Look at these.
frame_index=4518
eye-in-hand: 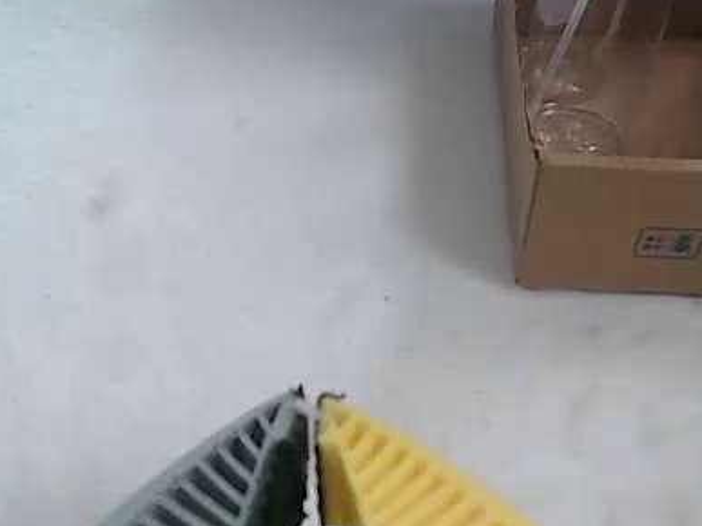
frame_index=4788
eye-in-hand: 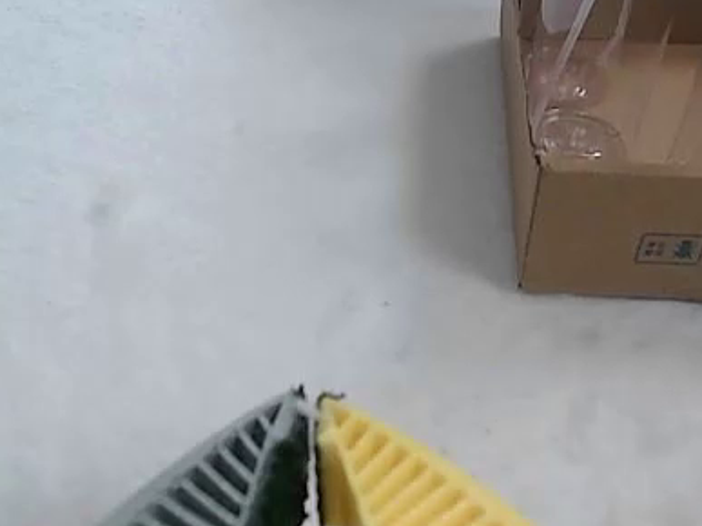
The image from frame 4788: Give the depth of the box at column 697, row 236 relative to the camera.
23.7 cm
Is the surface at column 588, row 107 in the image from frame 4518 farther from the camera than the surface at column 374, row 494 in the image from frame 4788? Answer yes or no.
yes
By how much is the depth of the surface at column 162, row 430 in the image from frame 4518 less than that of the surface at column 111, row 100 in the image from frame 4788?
11.0 cm
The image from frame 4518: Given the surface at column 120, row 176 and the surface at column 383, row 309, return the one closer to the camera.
the surface at column 383, row 309
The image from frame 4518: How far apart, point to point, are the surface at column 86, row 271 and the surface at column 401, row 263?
10.5 cm
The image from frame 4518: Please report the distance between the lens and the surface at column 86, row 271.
27.5 cm
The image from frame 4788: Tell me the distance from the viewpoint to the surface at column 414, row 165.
30.9 cm
